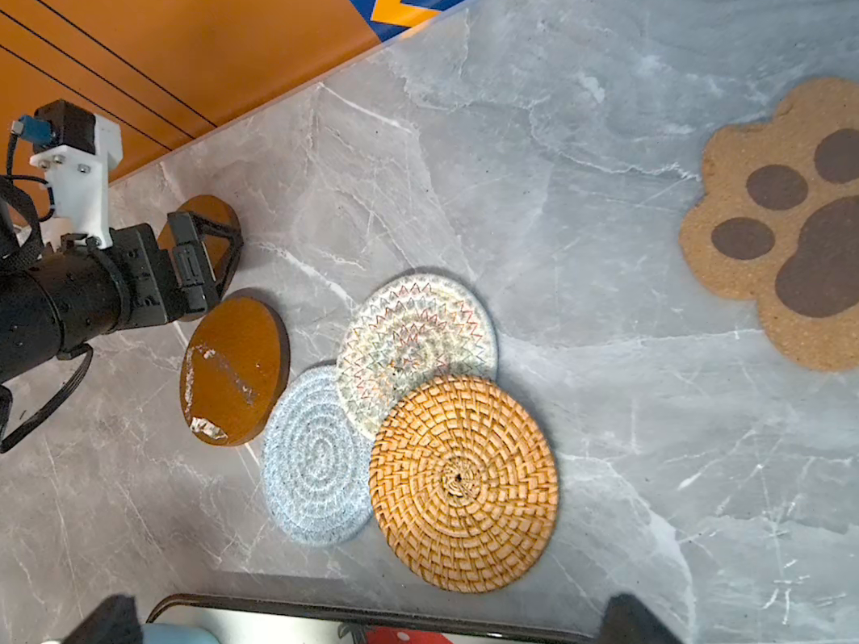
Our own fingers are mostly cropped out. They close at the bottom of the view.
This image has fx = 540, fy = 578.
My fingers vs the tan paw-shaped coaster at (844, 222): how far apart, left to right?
8.1 in right
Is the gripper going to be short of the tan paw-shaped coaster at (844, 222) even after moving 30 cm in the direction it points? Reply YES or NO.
NO
